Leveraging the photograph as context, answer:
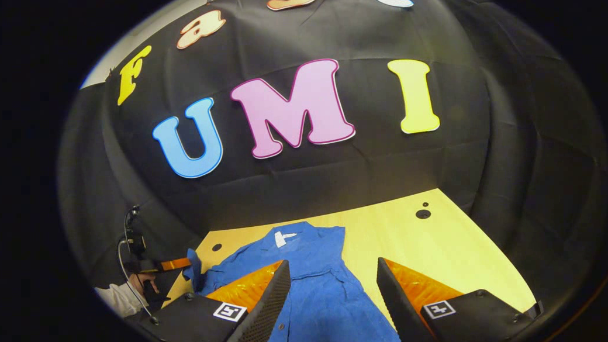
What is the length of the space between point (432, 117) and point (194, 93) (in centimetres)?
85.1

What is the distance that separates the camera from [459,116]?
0.488m

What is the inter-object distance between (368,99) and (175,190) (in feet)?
2.981

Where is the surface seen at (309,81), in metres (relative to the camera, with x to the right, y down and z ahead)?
(0.007, -0.308, 0.507)

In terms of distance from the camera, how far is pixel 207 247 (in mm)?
729

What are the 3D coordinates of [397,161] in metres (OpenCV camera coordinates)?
(0.329, -0.045, 0.604)

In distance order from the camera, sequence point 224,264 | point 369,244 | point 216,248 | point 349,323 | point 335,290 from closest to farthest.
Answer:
1. point 349,323
2. point 335,290
3. point 369,244
4. point 224,264
5. point 216,248

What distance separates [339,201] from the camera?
710 millimetres

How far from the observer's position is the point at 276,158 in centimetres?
64.1

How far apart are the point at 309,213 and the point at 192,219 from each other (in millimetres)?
624

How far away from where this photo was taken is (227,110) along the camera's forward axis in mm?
570

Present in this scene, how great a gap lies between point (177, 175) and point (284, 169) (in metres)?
0.503

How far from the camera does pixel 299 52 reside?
472 mm

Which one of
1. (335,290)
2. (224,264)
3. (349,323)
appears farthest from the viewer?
(224,264)

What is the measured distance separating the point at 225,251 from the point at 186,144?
516mm

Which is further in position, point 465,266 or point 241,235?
point 241,235

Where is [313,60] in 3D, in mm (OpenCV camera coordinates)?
(14, -386, 479)

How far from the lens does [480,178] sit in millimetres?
584

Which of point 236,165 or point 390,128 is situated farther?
point 236,165

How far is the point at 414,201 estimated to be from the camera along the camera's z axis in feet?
2.067

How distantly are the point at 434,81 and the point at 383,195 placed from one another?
53.9 centimetres

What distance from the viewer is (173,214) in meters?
0.794
